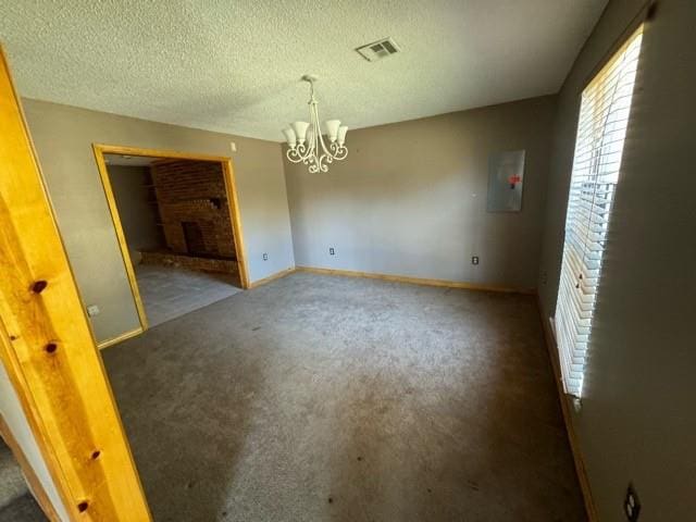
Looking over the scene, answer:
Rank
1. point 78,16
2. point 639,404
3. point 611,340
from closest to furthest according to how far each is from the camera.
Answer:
point 639,404, point 611,340, point 78,16

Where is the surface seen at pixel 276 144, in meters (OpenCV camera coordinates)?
(-1.23, -2.01, 4.70)

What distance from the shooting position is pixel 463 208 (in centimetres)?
362

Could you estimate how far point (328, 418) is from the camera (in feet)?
5.79

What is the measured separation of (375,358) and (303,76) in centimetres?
240

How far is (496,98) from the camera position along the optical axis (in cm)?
297

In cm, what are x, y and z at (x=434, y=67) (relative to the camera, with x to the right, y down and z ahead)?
(68, -153, 216)

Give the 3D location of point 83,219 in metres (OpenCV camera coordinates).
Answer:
(-2.61, -0.41, 2.69)

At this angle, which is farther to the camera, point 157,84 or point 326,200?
point 326,200

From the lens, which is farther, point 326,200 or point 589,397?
point 326,200

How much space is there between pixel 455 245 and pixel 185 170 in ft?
18.1

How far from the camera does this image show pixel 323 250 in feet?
16.2

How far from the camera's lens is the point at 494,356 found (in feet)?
7.52

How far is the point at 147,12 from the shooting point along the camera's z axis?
137 cm

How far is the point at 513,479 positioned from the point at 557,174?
257 centimetres

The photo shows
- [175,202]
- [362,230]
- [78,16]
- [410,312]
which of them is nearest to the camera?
[78,16]

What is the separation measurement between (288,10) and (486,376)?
8.64 ft

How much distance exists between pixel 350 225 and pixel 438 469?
3585mm

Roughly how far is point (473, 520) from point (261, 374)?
5.46 ft

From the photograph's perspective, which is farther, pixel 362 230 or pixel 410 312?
pixel 362 230

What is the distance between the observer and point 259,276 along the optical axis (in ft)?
15.0

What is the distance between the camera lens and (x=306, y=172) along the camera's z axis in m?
4.68

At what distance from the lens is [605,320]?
45.1 inches
